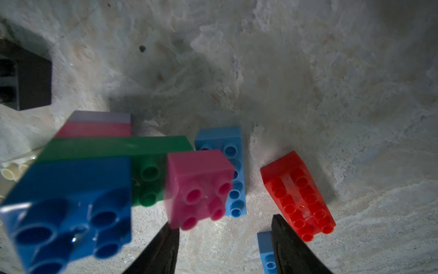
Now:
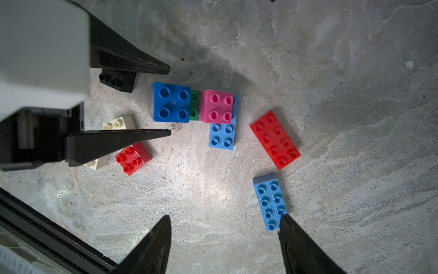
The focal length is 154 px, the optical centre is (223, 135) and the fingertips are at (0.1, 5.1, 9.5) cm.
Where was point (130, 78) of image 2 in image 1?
[41, 77]
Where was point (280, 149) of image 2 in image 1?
[307, 219]
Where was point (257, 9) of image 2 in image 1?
out of view
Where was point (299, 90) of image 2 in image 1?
[351, 124]
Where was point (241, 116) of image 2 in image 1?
[249, 156]
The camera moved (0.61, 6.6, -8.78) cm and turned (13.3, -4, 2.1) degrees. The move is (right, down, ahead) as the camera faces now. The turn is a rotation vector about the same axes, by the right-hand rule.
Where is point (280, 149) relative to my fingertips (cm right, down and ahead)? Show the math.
Same point in image 1: (307, 219)
Lens distortion: small
Corrected for the turn = (307, 219) rotated by (-13.3, 4, -2.1) degrees = (343, 275)
Disparity in y = 275 - 149 = 126 px
Pixels from centre = 275 - 135 = 140 px
Depth = (focal length · move down - pixels from centre · move ahead) / disparity = (154 · 6.6 - 140 · (-8.78)) / 126 = (1016.4 - (-1229.2)) / 126 = 2245.6 / 126 = 17.8 cm
Right of the camera = (x - centre x) · depth / focal length = (280 - 223) · 17.8 / 154 = 6.6 cm
Down from the camera = (y - centre y) · depth / focal length = (149 - 135) · 17.8 / 154 = 1.6 cm
Offset = (right, down, depth) - fingertips = (6.6, 1.6, 17.8) - (0.1, 5.1, 9.5) = (6.5, -3.5, 8.3) cm
Between the fingers? no
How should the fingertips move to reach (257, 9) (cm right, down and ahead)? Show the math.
Same point in image 1: out of view, so can't triangulate
Depth ≈ 18.4 cm
Right of the camera ≈ 4.1 cm
Down from the camera ≈ -14.0 cm
Offset = (right, down, depth) - fingertips = (4.1, -14.0, 18.4) - (0.1, 5.1, 9.5) = (4.0, -19.1, 8.9) cm
Between the fingers? no
